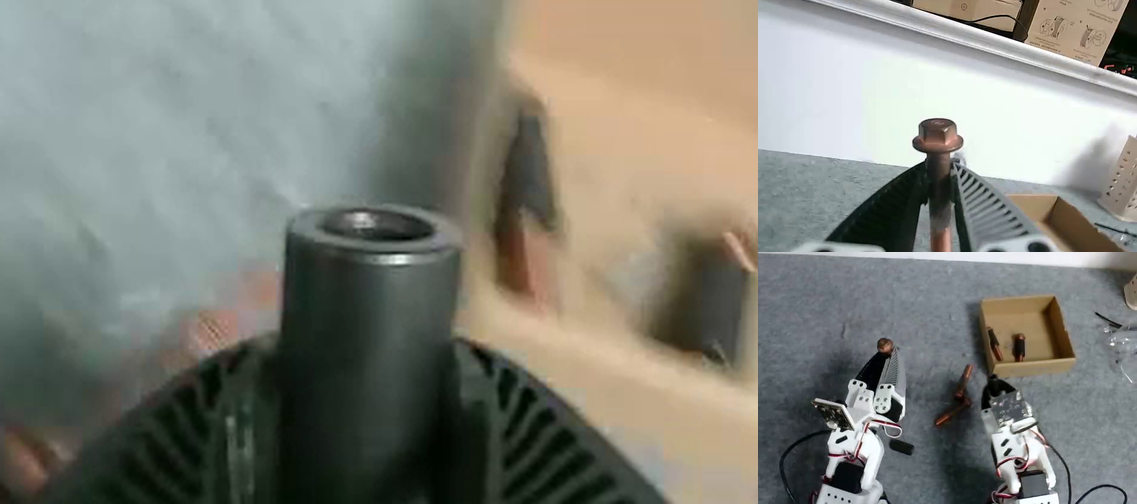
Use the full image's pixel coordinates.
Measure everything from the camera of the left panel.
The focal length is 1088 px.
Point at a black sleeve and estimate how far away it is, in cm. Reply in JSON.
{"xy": [366, 374], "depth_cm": 11.3}
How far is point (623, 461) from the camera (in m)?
0.103
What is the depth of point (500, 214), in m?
0.262
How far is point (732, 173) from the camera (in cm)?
31.8
